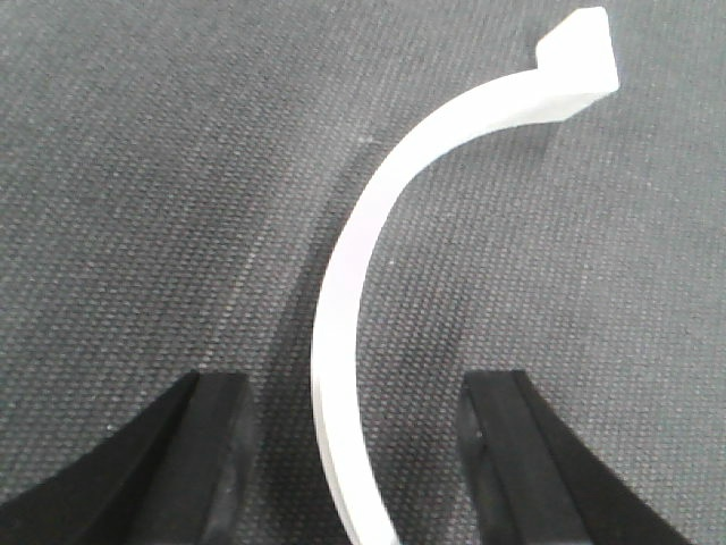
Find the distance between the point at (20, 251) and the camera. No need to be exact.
13 centimeters
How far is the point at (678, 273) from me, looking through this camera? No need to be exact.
17 centimeters
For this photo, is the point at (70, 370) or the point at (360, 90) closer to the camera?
The point at (70, 370)
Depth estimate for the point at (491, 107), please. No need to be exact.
14 centimeters
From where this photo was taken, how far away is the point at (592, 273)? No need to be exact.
16 centimeters
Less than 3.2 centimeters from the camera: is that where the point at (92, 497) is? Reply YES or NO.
NO
